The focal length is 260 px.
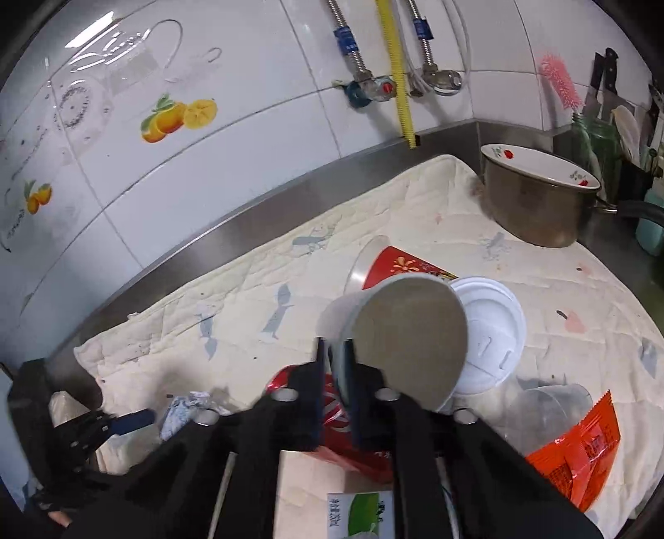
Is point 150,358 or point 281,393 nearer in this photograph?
point 281,393

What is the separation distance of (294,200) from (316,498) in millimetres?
327

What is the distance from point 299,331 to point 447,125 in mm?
423

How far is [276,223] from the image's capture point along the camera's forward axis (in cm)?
32.4

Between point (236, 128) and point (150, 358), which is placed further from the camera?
point (150, 358)

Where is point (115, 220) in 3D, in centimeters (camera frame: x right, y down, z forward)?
(-28.3, -8.2, 23.9)

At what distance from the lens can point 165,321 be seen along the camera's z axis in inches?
11.59

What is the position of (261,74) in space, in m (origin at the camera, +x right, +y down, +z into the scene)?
(-0.086, -0.259, 0.230)

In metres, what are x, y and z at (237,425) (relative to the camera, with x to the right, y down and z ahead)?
(-0.031, 0.047, 0.070)

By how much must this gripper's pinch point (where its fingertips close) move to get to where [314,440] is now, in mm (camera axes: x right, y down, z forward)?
(-6, 13, -60)

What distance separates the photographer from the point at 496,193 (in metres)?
0.269

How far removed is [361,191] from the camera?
0.350 meters

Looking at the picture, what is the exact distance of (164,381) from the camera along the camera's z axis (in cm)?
27.1

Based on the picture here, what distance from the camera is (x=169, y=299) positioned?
290 millimetres

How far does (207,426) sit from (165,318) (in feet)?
0.980

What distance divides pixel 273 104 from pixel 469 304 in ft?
1.019

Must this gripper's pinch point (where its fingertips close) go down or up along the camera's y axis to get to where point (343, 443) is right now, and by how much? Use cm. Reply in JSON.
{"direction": "down", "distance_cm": 5.4}

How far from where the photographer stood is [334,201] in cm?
34.2

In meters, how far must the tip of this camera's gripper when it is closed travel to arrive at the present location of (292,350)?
0.140

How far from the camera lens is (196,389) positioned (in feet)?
0.824

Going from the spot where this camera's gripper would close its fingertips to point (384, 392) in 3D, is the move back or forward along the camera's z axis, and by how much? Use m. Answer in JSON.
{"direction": "back", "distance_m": 0.049}

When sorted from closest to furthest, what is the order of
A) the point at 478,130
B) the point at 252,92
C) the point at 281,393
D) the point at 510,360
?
1. the point at 281,393
2. the point at 510,360
3. the point at 252,92
4. the point at 478,130

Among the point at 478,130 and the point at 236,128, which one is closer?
the point at 236,128

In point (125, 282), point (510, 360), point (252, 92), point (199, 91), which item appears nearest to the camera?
point (510, 360)

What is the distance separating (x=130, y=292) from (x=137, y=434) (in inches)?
7.70

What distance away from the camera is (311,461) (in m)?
0.167

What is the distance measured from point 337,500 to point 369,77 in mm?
420
